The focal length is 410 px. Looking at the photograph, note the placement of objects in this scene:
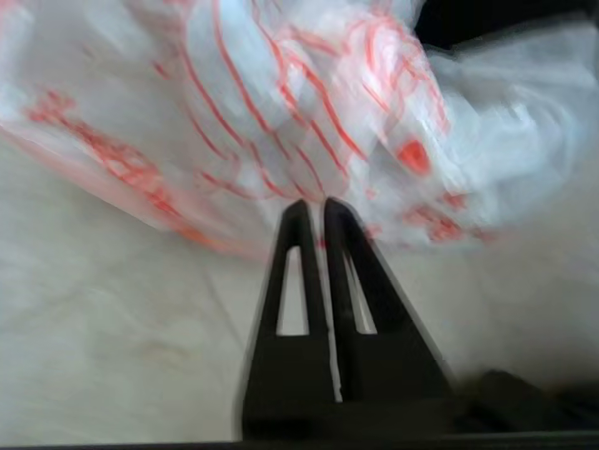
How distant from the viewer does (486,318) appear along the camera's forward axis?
0.57 meters

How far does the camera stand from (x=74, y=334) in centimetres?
38.8

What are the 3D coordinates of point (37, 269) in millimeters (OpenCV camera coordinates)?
(-253, 43, 380)

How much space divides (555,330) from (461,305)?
0.588 ft

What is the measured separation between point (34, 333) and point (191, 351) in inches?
5.92

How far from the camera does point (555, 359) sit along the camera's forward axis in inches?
24.11

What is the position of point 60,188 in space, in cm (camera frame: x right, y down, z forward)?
(-23.5, -3.6, 38.9)

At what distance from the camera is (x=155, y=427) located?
1.347ft

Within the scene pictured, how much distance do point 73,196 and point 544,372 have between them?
662 mm

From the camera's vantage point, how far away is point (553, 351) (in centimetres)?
61.2

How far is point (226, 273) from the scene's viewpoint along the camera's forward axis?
1.445 ft

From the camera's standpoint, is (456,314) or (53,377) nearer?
(53,377)

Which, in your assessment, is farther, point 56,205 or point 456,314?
point 456,314

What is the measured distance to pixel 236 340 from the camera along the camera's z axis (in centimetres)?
44.6

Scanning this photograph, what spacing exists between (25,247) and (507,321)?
604 millimetres

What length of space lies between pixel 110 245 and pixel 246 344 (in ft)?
0.58

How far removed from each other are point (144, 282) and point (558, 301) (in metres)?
0.58

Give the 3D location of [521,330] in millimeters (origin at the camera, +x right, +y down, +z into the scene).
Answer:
(317, 152, 594)

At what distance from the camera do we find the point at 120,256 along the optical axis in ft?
1.32

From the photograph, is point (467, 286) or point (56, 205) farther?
point (467, 286)

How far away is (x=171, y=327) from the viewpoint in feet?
1.37
